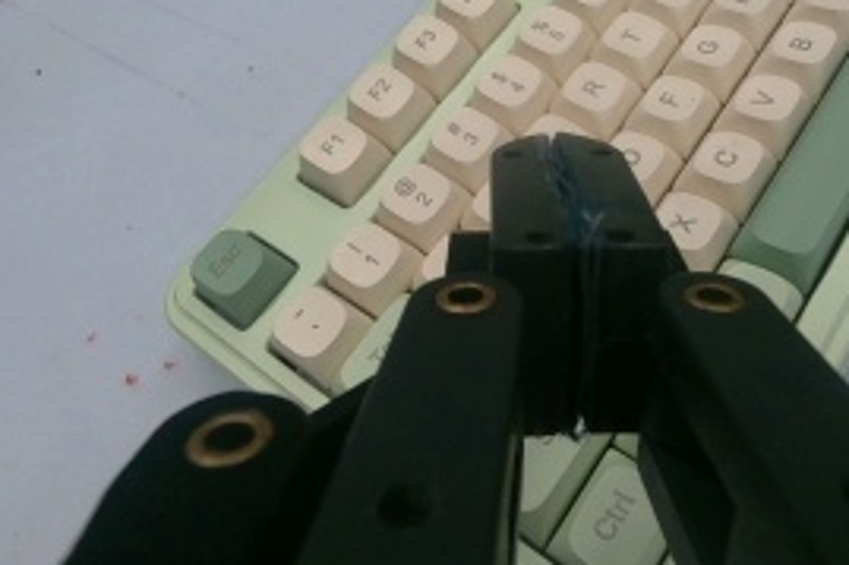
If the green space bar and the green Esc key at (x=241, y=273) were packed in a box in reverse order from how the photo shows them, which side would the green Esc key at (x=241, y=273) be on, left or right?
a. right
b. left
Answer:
a. right
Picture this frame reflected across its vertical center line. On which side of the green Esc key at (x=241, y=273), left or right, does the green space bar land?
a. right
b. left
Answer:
b. left
